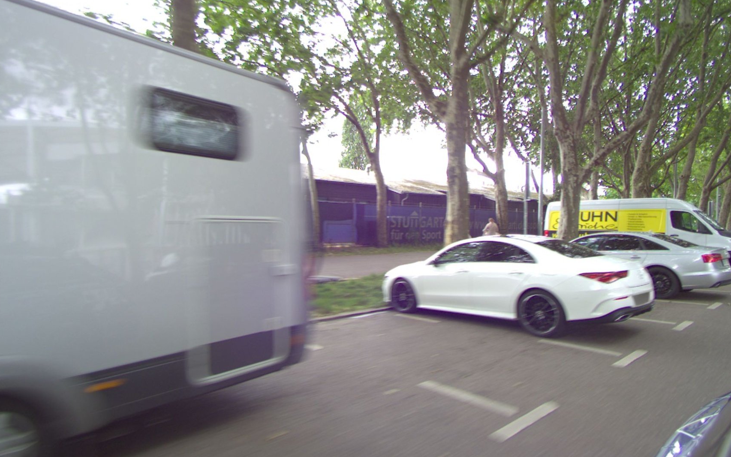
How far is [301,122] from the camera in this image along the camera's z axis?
149 inches

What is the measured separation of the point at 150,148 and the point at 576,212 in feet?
53.6

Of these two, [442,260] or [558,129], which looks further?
[558,129]

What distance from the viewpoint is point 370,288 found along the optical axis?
32.4 feet

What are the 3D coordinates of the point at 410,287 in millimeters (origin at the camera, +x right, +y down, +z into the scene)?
(845, 1080, 8099)

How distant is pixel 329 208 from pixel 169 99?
1564cm

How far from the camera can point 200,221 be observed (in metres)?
3.06

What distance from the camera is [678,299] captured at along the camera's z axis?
353 inches

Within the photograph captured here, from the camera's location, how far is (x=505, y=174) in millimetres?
26228

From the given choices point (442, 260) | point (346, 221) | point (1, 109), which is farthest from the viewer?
point (346, 221)

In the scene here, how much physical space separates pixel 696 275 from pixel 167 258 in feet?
33.5

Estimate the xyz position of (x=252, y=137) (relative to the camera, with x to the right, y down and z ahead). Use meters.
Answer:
(-0.92, -0.71, 3.42)

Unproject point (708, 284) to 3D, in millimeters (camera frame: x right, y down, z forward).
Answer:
(6973, 1085, 8969)

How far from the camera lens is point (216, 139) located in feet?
10.6

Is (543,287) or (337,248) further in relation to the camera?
(337,248)

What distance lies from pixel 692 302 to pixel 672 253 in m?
1.18

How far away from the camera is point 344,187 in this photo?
25719 mm

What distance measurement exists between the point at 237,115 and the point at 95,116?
1046 millimetres

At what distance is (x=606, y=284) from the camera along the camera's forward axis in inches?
222

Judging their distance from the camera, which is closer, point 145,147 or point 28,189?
point 28,189

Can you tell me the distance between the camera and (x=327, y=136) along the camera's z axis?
18.5m

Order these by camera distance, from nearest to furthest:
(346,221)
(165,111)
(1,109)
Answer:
(1,109) → (165,111) → (346,221)

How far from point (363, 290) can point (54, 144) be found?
7.75 meters
